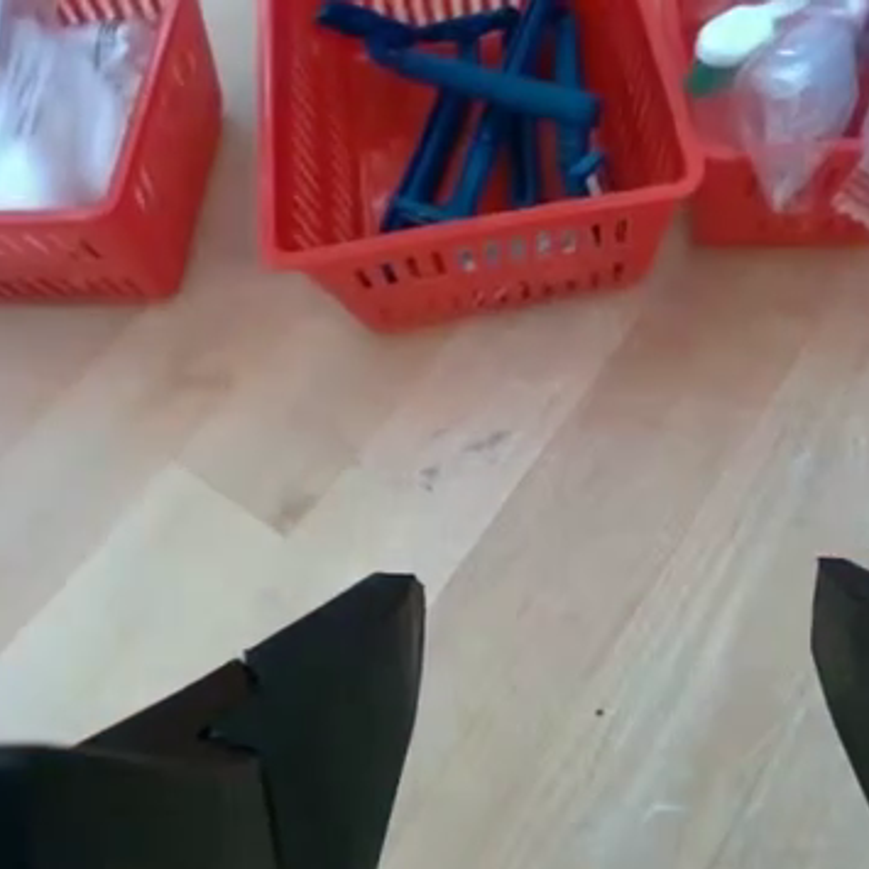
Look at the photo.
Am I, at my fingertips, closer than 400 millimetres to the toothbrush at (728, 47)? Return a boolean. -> True
